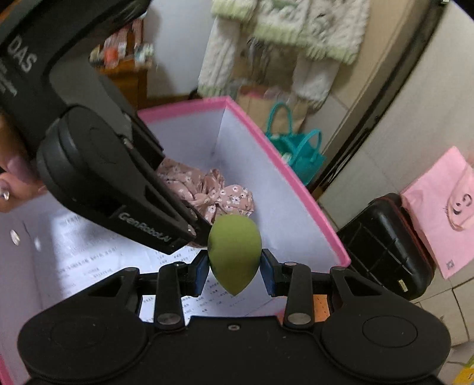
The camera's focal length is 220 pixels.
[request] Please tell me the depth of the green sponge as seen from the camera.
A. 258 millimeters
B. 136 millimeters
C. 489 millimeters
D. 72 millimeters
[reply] B. 136 millimeters
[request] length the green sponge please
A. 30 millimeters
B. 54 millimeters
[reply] B. 54 millimeters
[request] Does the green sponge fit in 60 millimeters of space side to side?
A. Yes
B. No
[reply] A. Yes
